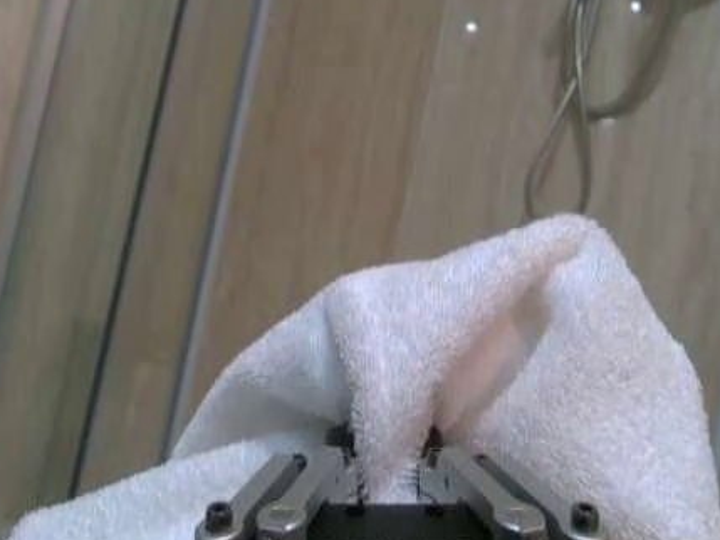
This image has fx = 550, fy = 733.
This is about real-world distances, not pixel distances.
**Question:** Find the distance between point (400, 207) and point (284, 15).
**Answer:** 0.49 m

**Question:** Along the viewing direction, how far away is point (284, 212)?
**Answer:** 1.18 m

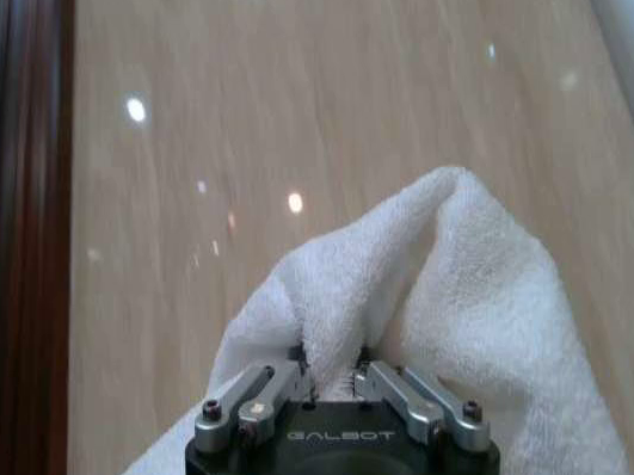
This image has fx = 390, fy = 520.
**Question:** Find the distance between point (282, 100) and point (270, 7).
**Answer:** 0.06 m

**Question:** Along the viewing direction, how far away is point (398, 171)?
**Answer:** 0.27 m

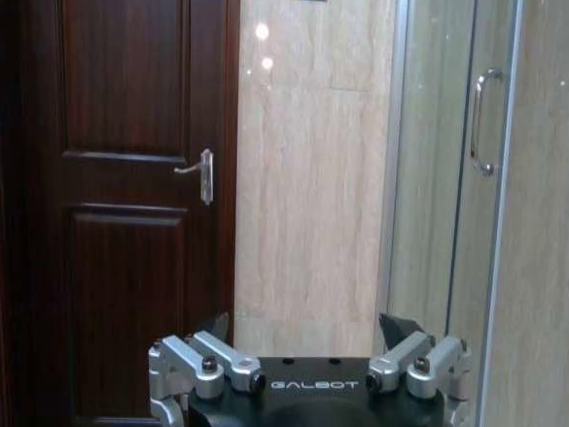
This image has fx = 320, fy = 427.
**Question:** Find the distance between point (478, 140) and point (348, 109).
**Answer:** 0.49 m

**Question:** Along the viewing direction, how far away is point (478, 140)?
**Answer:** 0.66 m

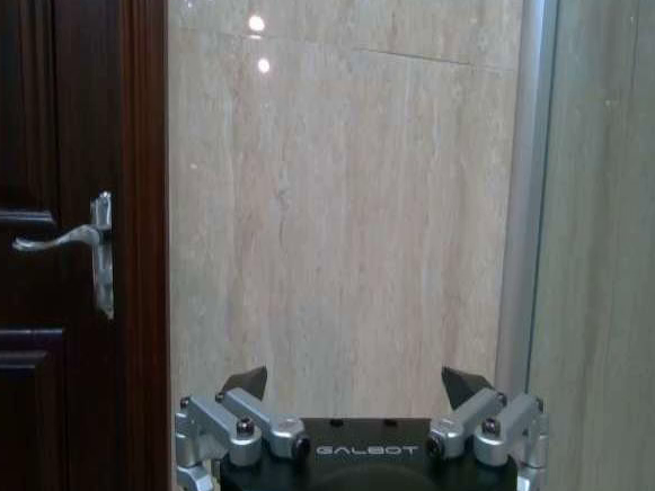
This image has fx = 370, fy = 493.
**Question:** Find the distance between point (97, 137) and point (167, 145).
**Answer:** 0.18 m

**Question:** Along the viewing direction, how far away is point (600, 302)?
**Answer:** 0.62 m

